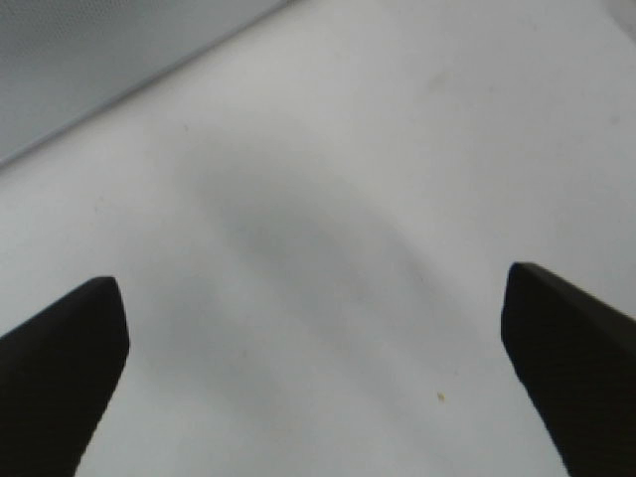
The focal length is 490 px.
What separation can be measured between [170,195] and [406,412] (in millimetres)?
172

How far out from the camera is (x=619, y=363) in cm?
8.2

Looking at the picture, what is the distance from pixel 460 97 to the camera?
320 mm

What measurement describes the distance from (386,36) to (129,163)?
0.600 feet

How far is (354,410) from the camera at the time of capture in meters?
0.253

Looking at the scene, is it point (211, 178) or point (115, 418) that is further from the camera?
point (211, 178)

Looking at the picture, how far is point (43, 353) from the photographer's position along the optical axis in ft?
0.292

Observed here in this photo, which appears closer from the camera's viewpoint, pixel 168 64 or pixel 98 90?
pixel 98 90

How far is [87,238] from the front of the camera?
0.855 feet

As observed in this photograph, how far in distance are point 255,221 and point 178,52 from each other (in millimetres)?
104

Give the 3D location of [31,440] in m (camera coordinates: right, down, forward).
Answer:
(-0.049, 0.038, 0.084)

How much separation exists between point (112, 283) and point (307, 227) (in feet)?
0.553

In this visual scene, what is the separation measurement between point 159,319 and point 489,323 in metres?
0.179

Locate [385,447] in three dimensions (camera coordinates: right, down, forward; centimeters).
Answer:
(3.5, 11.7, 25.0)

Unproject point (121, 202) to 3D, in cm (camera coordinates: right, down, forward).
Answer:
(-10.6, -0.8, 26.8)

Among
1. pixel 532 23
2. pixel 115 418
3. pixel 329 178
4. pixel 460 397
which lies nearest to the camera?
pixel 115 418

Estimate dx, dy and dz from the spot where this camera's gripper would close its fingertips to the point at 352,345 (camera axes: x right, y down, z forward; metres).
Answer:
(0.019, 0.037, 0.142)

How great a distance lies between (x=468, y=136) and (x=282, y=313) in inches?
6.34

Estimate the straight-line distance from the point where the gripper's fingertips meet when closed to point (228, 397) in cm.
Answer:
14.6

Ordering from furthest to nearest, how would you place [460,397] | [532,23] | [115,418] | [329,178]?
[532,23] → [329,178] → [460,397] → [115,418]

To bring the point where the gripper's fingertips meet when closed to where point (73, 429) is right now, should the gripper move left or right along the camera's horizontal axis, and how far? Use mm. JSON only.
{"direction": "left", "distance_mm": 48}

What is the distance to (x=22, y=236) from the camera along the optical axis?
25.7cm

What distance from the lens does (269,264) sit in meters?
0.269

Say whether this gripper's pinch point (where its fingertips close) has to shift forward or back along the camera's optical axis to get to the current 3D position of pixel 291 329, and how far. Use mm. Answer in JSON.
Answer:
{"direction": "forward", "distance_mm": 140}

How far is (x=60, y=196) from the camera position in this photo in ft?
0.870

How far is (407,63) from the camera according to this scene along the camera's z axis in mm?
323
